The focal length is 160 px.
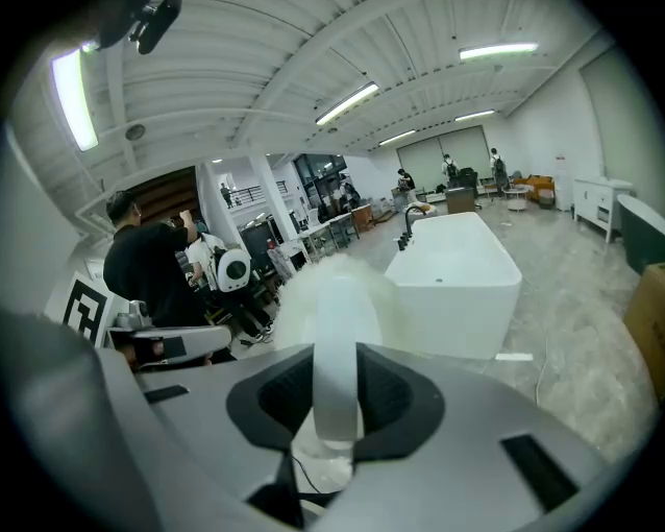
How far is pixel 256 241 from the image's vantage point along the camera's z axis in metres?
2.81

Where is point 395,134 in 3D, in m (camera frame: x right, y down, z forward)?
(2.120, -4.511, 4.230)

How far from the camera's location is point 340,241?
13.642 ft

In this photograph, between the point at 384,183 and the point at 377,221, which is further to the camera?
the point at 384,183

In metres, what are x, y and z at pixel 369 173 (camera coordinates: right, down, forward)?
(1.596, -4.034, 6.210)

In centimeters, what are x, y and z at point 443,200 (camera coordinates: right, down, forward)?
(409.0, -242.9, 485.9)

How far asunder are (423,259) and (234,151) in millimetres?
3380

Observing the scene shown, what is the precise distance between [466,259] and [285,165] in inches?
376.58

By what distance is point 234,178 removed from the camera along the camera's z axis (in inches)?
275.37

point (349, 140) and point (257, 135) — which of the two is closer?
point (257, 135)

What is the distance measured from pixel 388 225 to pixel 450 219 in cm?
302.8

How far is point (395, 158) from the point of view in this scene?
5340mm

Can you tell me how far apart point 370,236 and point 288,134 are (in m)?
3.10

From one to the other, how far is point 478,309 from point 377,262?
1944mm

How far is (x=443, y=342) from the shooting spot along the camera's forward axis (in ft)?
2.59

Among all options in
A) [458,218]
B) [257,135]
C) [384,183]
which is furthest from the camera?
[384,183]

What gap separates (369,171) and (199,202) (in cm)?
628.7

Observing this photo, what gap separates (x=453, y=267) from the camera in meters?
1.38

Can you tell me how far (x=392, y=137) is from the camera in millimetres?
3993

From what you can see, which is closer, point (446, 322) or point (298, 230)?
point (446, 322)

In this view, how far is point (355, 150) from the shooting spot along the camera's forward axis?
5.09 meters

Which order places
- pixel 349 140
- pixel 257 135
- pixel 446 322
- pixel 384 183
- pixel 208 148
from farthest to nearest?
pixel 384 183, pixel 349 140, pixel 257 135, pixel 208 148, pixel 446 322

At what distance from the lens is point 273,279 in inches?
110.48
